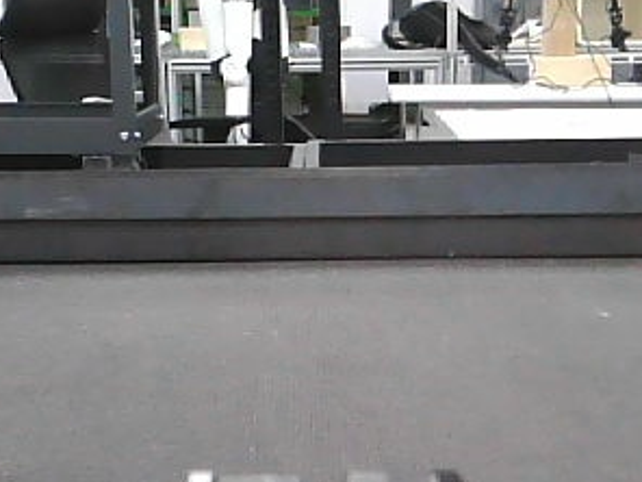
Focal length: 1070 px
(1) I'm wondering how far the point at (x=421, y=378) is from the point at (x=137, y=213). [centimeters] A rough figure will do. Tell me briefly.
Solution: Estimated: 37 centimeters.
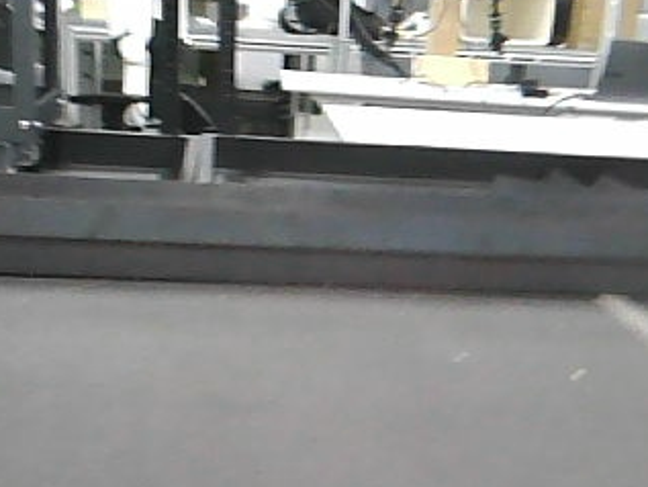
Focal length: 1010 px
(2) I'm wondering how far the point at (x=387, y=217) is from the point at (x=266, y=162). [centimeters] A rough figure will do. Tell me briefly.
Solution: Estimated: 80 centimeters.
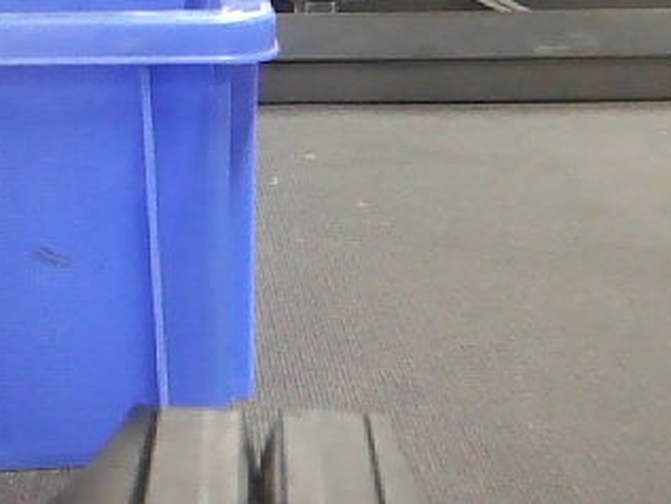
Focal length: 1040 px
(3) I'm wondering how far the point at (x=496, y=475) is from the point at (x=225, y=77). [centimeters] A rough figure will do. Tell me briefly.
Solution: Estimated: 18 centimeters.
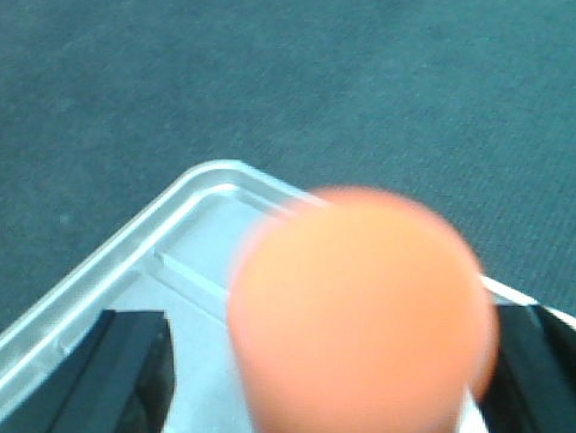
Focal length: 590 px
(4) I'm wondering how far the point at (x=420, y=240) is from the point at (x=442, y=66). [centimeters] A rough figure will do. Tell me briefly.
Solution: Estimated: 20 centimeters.
